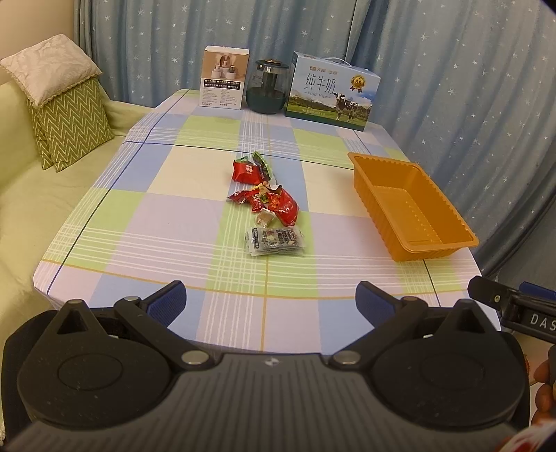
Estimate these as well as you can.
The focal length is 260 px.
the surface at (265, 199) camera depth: 43.4 cm
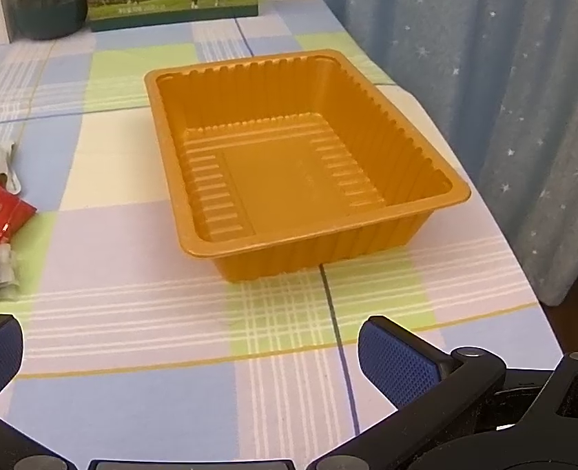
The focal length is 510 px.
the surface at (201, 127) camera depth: 53.5 cm
